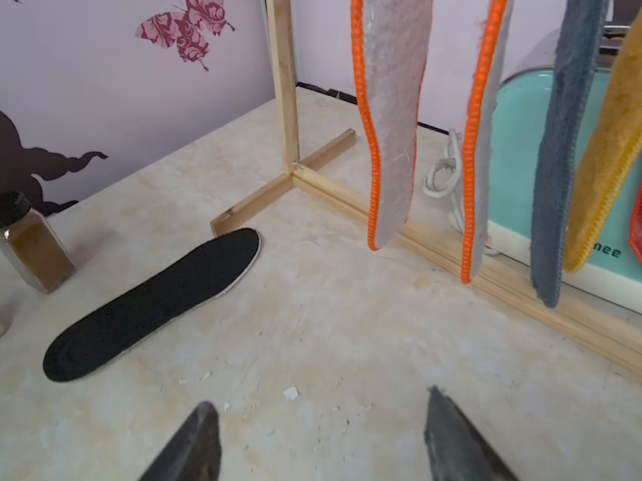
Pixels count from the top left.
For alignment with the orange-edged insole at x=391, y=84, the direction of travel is right.
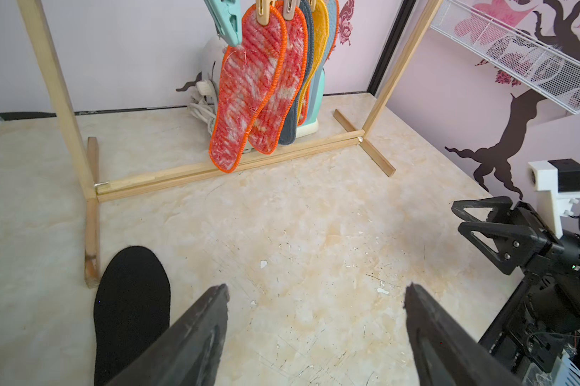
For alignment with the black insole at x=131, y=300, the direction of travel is left.
